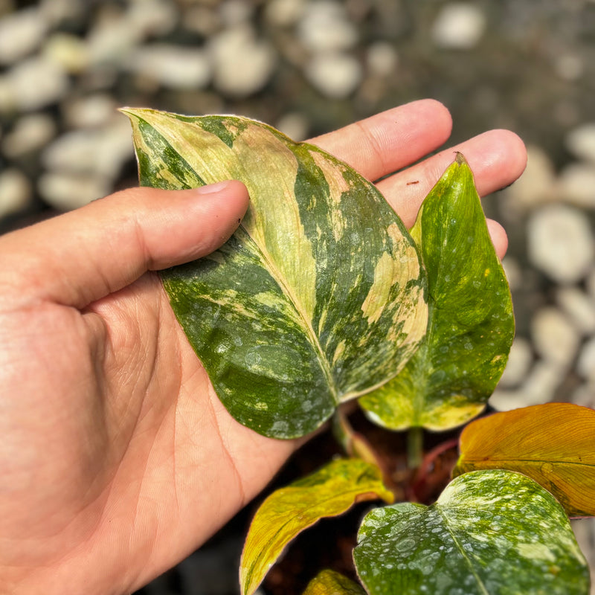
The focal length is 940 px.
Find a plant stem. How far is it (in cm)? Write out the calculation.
Location: (414, 448)
Endpoints: (413, 468), (416, 428)
Apparent size = sqrt((416 - 413)^2 + (468 - 428)^2) = 40 px
True size: about 1.5 cm
Depth = focal length * true size / apparent size = 940 * 1.5 / 40 = 35.2 cm
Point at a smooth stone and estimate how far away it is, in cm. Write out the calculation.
Location: (91, 151)
Endpoints: (42, 161), (132, 143)
Apparent size = sqrt((132 - 42)^2 + (161 - 143)^2) = 92 px
True size: about 4.5 cm
Depth = focal length * true size / apparent size = 940 * 4.5 / 92 = 46.0 cm
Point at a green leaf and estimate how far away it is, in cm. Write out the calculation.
Location: (287, 272)
Endpoints: (204, 118), (354, 397)
Apparent size = sqrt((354 - 204)^2 + (397 - 118)^2) = 317 px
True size: about 10.0 cm
Depth = focal length * true size / apparent size = 940 * 10.0 / 317 = 29.7 cm
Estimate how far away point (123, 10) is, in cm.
48.4
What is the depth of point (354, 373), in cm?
31.6
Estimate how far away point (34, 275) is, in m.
0.279
